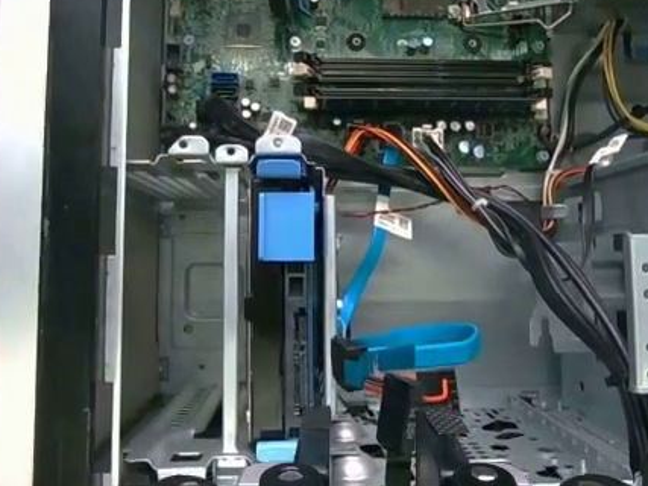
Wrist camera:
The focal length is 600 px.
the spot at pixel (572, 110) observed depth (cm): 37.6
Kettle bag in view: No.
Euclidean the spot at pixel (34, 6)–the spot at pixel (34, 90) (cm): 5.7
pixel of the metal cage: (196, 333)
